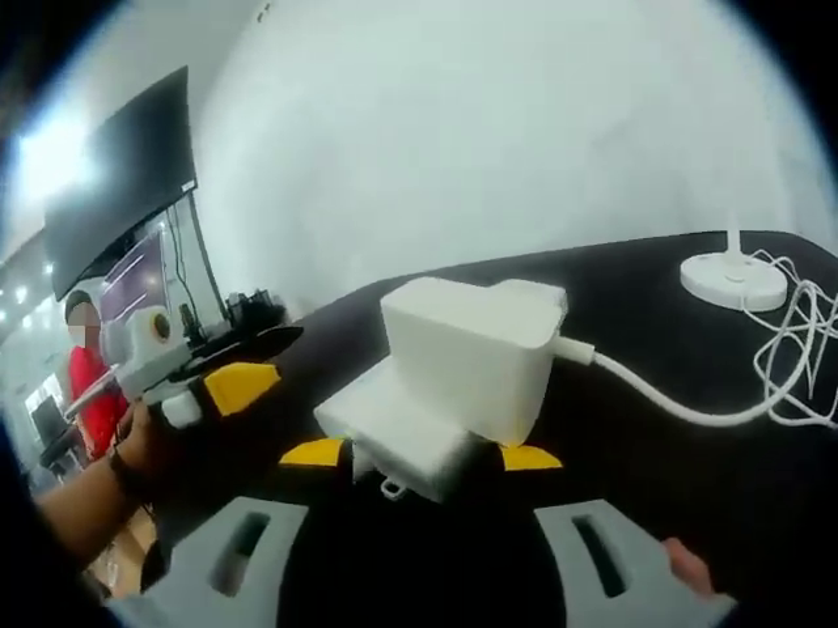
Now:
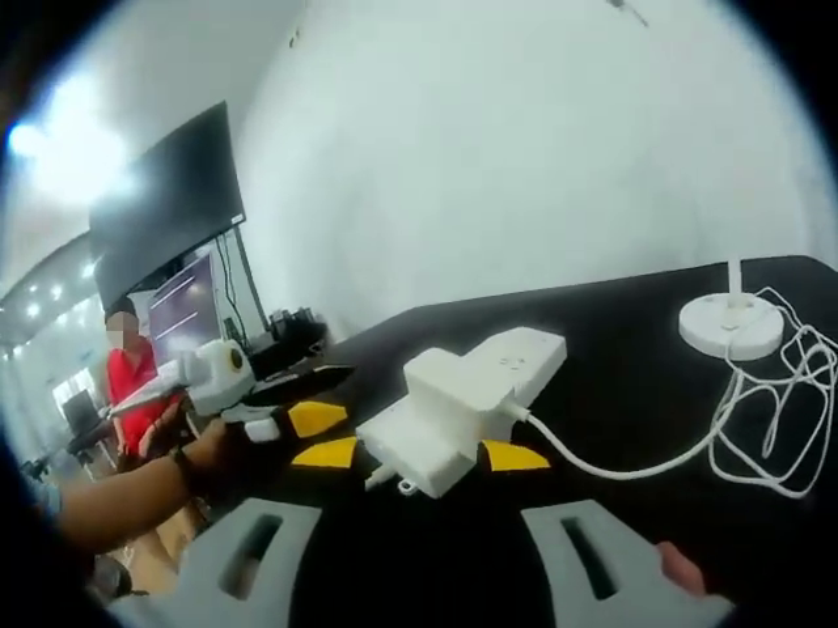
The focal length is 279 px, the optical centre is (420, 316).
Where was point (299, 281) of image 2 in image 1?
[255, 263]
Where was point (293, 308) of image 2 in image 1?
[250, 291]
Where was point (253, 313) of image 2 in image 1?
[209, 298]
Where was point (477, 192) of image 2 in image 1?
[446, 156]
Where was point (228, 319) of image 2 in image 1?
[184, 306]
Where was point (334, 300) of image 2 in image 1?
[292, 280]
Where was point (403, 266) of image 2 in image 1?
[365, 237]
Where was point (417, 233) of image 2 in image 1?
[379, 201]
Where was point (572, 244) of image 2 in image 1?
[549, 208]
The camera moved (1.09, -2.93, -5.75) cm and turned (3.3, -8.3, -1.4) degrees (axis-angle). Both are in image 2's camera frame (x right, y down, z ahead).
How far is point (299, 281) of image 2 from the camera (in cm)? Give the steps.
Same point in image 1: (255, 263)
Lens distortion: too large to triangulate
Estimated depth ≈ 148.8 cm
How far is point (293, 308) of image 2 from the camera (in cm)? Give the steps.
Same point in image 1: (250, 291)
Lens distortion: too large to triangulate
Estimated depth ≈ 167.2 cm
